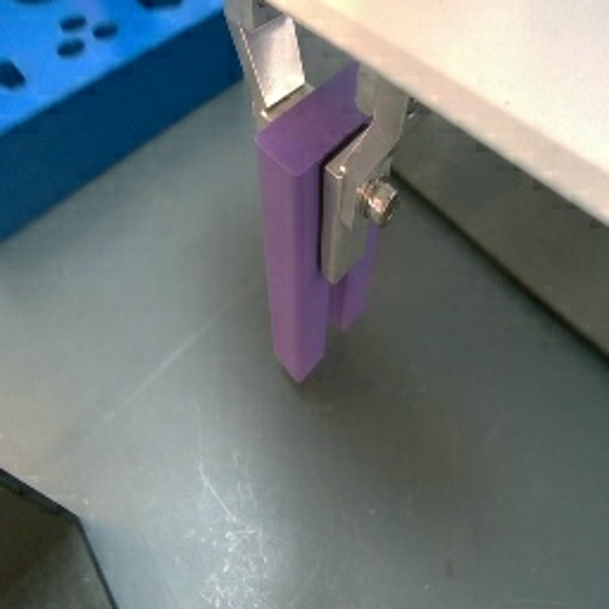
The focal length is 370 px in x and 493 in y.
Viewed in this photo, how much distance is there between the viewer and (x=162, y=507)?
0.578 ft

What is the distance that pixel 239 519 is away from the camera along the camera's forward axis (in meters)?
0.175

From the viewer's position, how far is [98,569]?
0.531ft

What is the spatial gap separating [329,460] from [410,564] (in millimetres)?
50

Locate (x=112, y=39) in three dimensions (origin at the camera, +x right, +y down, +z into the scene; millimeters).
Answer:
(-132, -142, 262)

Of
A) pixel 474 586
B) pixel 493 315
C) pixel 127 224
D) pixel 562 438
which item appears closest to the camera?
pixel 474 586

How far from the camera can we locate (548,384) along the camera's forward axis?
20.8 cm

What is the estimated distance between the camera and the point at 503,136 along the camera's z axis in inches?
2.66

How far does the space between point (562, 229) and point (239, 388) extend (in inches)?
7.90

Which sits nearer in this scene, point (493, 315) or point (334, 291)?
point (334, 291)

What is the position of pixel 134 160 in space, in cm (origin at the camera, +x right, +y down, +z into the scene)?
(-12.5, -8.3, 28.2)

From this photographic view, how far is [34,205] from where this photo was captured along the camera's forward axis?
9.82 inches

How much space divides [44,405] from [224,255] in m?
0.119

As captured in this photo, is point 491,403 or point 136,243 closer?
point 491,403

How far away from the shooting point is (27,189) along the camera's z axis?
241 mm

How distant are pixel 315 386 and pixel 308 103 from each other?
11.6 cm

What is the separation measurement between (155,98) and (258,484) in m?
0.225

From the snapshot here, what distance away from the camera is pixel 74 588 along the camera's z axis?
155 mm

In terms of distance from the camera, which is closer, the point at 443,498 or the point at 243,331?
the point at 443,498

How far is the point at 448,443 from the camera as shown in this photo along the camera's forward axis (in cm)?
19.2

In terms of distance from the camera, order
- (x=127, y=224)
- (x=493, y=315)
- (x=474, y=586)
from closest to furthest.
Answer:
(x=474, y=586) < (x=493, y=315) < (x=127, y=224)

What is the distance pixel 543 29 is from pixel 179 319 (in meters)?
0.200

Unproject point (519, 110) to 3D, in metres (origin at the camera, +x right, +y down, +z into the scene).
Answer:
(0.038, -0.025, 0.064)
